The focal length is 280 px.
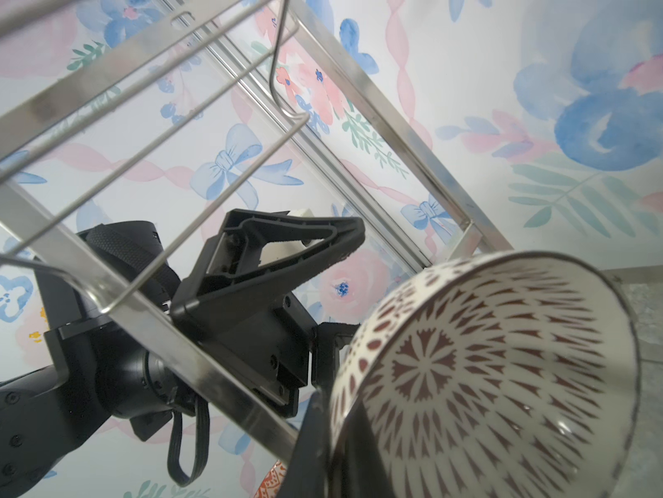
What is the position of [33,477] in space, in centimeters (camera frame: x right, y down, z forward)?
(-17.3, 12.5, 16.2)

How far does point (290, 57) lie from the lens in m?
0.399

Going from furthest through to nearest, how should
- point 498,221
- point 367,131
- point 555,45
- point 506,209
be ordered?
point 367,131
point 498,221
point 506,209
point 555,45

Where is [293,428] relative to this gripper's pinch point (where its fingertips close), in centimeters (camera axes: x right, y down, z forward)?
(-1.8, 3.2, 4.4)

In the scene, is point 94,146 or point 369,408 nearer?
point 369,408

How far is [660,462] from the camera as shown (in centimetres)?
15.2

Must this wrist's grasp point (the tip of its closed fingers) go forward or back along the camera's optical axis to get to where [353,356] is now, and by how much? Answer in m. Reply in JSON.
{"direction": "back", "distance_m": 0.020}

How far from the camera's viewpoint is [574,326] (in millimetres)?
102

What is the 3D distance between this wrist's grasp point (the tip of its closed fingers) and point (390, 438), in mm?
40

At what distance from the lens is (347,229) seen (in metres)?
0.131

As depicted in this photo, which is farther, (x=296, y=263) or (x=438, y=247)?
(x=438, y=247)

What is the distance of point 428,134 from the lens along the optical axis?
0.318 meters

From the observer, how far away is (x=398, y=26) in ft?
0.830

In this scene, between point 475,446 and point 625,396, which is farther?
point 475,446

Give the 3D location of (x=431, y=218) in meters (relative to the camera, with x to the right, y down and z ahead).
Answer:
(0.156, -0.044, 0.435)

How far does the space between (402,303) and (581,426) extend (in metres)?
0.101

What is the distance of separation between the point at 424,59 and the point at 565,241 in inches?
8.68

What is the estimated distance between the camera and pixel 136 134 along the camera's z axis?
0.455 meters

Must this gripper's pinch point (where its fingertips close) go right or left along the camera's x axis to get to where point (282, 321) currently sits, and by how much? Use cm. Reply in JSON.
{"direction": "left", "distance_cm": 3.5}

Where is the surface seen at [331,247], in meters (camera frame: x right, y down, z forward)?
(0.000, 0.000, 0.125)

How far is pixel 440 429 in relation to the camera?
4.96 inches

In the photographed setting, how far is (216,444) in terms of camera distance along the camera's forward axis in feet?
1.536

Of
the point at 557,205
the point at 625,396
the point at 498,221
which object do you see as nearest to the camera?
the point at 625,396

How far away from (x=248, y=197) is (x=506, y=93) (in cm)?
40.1

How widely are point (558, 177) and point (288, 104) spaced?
41.5 cm

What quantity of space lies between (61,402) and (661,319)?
39.4cm

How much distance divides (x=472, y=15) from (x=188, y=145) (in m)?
0.441
